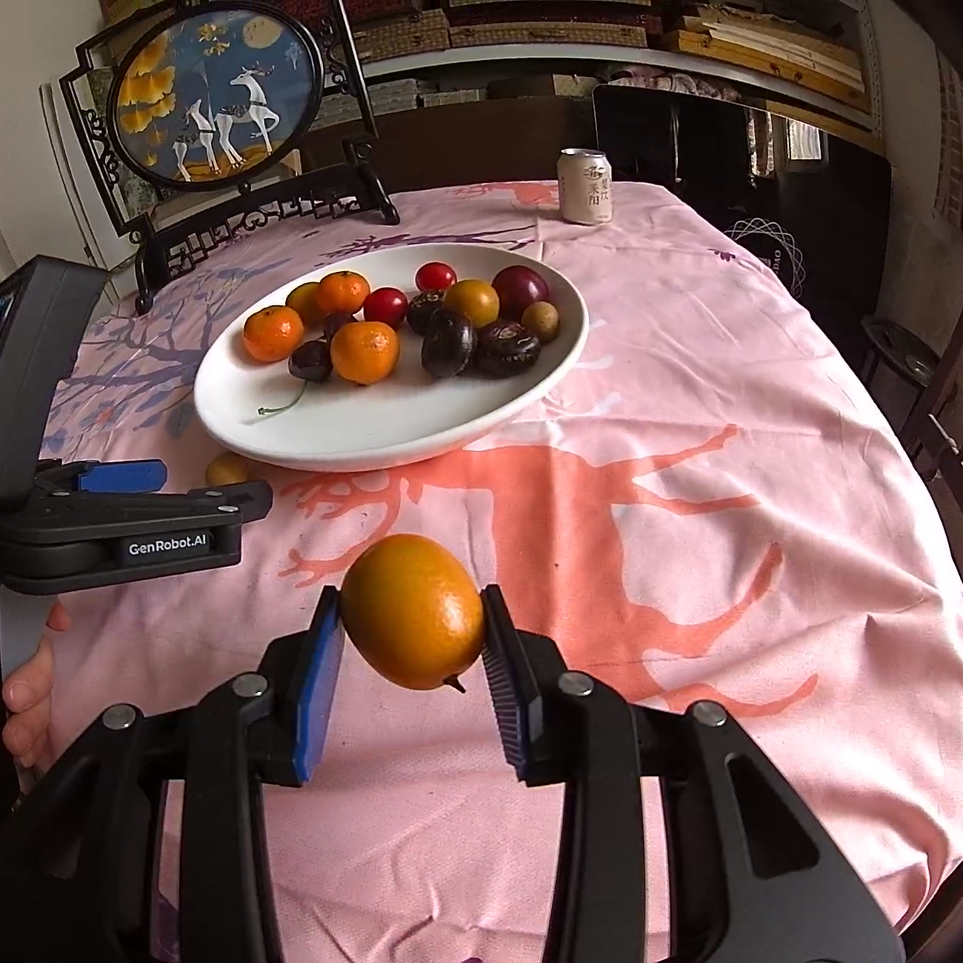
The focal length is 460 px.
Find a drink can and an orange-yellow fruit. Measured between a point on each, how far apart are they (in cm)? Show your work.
Drink can: at (584, 185), depth ~ 40.4 cm
Orange-yellow fruit: at (412, 610), depth ~ 10.1 cm
Offset in the image plane ~ 40.9 cm
Depth offset = 40.4 - 10.1 = 30.3 cm
Total distance = sqrt(offset in the image plane**2 + depth offset**2) = sqrt(40.9**2 + 30.3**2) = 50.9 cm
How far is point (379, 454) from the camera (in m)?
0.191
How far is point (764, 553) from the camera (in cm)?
15.0
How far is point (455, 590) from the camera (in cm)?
10.5
